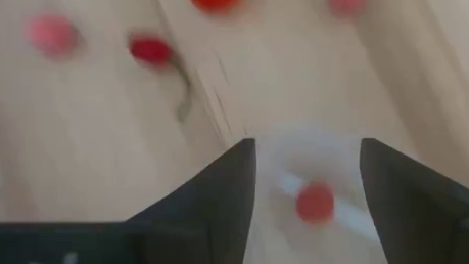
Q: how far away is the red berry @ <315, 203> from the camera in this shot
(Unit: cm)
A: Approx. 19.4 centimetres
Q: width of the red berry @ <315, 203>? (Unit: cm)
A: Approx. 2.2 centimetres
